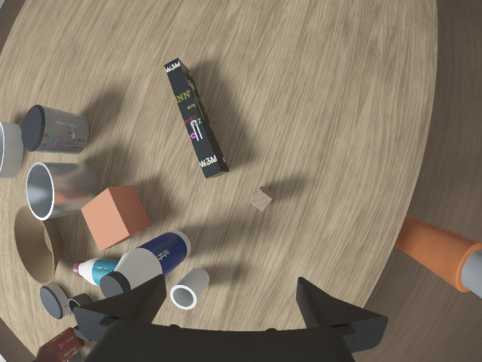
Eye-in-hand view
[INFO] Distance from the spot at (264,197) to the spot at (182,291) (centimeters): 17.8cm
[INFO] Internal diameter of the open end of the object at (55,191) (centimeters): 8.0cm
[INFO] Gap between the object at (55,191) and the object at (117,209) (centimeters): 1.9cm
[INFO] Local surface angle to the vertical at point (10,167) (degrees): 1 deg
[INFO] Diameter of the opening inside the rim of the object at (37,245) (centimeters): 15.3cm
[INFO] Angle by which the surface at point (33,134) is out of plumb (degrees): 90 deg
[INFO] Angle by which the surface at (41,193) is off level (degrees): 90 deg
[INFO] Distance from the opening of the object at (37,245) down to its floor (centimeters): 5.9cm
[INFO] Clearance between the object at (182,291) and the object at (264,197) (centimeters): 13.1cm
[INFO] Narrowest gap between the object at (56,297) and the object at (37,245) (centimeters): 4.4cm
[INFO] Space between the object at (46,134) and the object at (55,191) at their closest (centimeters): 1.8cm
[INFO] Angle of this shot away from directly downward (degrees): 9 deg
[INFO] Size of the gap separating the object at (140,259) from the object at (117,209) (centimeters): 2.3cm
